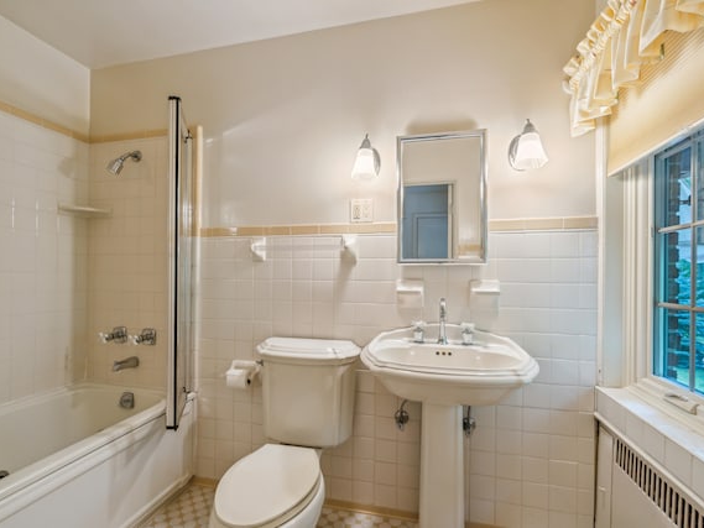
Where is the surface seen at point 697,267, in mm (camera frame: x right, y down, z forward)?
(1105, 12, 1097)

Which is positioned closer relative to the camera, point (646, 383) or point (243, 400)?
point (646, 383)

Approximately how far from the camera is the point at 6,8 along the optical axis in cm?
158

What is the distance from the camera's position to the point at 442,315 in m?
1.47

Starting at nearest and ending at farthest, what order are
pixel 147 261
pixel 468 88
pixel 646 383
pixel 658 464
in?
pixel 658 464 < pixel 646 383 < pixel 468 88 < pixel 147 261

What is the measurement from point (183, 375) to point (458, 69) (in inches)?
73.5

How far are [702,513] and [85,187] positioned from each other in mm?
2928

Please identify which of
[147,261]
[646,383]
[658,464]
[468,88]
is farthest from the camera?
[147,261]

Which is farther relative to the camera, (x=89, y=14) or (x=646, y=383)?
(x=89, y=14)

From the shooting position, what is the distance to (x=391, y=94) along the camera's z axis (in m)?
1.62

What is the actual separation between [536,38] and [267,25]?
125cm

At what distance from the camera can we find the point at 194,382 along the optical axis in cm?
182

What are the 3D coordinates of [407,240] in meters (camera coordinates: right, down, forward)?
(0.26, -0.11, 1.57)

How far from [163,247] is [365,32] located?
1.55 meters

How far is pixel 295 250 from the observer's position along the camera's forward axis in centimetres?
172

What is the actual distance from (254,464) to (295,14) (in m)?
1.97

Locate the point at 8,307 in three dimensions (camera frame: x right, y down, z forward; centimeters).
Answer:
(-165, 21, 164)

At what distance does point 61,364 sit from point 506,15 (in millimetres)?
2832

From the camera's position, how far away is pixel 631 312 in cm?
137

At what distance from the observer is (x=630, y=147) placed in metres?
1.20

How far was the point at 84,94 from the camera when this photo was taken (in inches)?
79.5

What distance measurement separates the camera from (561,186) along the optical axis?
1.46m

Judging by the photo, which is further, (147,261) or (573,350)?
(147,261)
